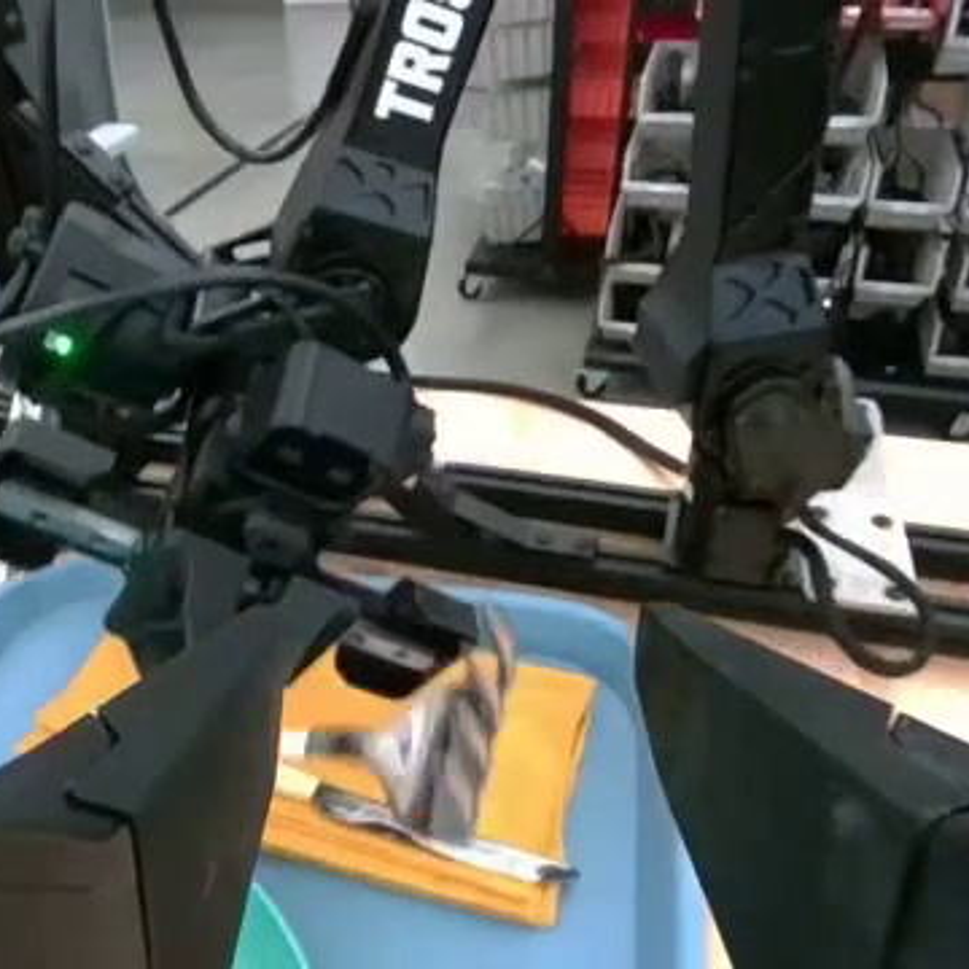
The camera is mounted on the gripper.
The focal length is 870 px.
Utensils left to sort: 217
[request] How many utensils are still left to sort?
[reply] 217 utensils
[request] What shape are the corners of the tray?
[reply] The tray's corners are rounded.
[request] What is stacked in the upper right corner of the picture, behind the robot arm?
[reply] Open storage bins
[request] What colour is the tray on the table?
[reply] The tray is light blue.
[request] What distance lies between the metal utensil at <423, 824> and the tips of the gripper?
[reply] 25.4 cm
